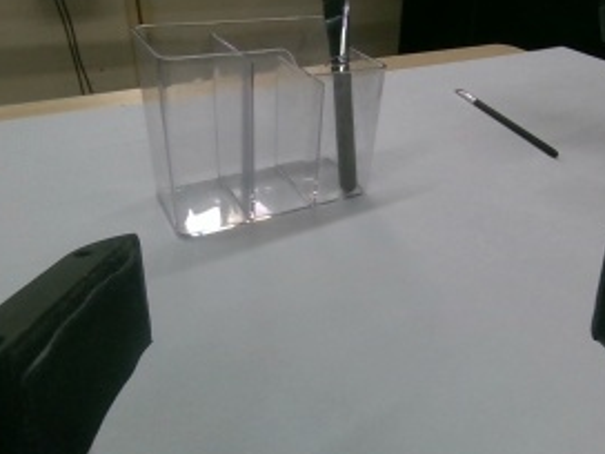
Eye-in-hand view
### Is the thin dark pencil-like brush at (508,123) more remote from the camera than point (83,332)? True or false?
true

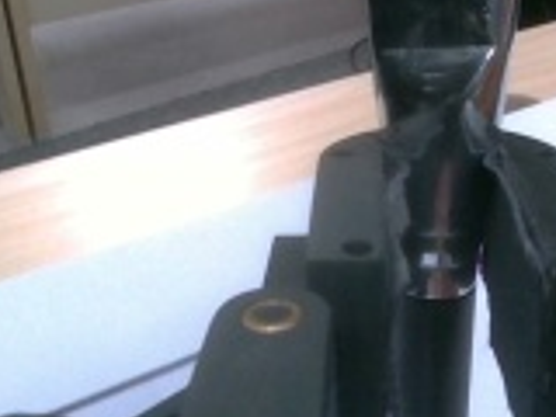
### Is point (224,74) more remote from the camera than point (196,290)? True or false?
true

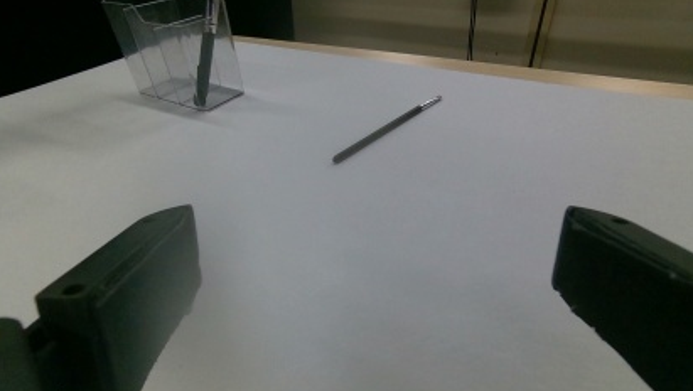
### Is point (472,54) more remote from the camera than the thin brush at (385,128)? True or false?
true

